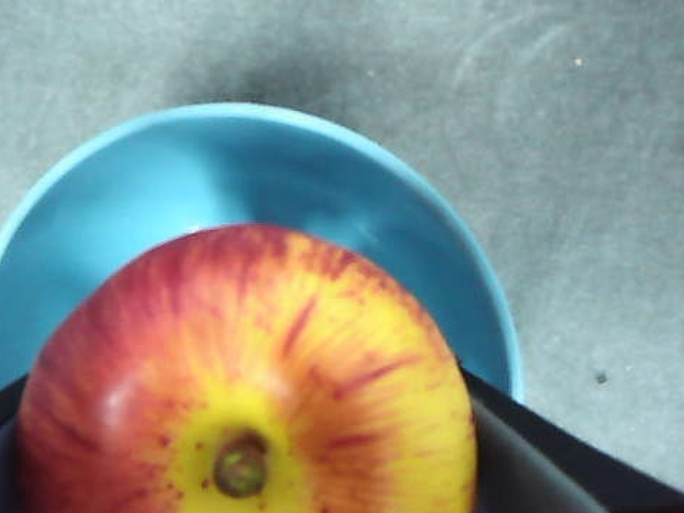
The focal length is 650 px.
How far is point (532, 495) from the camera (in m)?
0.093
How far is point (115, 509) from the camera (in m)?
0.083
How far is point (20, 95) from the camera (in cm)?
19.8
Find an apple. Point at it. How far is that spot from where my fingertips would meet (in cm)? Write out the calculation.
Where the fingertips would meet: pixel (255, 375), depth ≈ 13.4 cm
Apple: pixel (249, 388), depth ≈ 8.4 cm
Ahead = object depth - fingertip depth = 8.4 - 13.4 = -5.0 cm
Right of the fingertips ≈ -0.1 cm
Down from the fingertips ≈ -0.8 cm
Total distance = sqrt(ahead^2 + right^2 + down^2) = sqrt((-5.0)^2 + (-0.1)^2 + (-0.8)^2) = 5.1 cm
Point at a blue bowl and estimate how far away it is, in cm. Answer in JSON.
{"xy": [176, 173], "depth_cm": 17.1}
